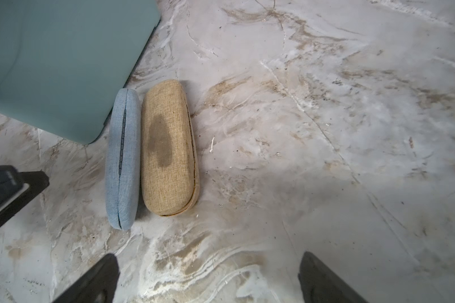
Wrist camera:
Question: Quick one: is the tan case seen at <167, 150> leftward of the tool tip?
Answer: yes

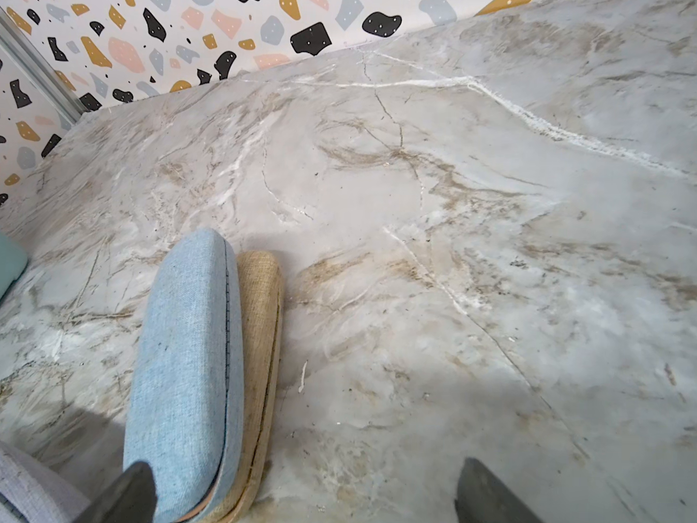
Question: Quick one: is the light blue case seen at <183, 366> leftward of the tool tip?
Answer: yes

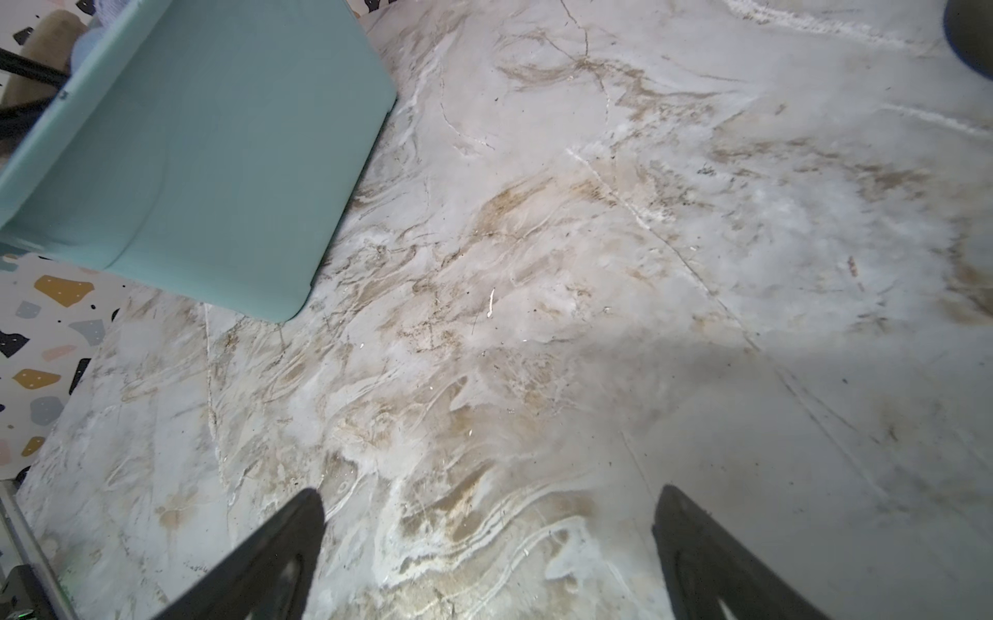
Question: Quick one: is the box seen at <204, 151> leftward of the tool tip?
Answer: yes

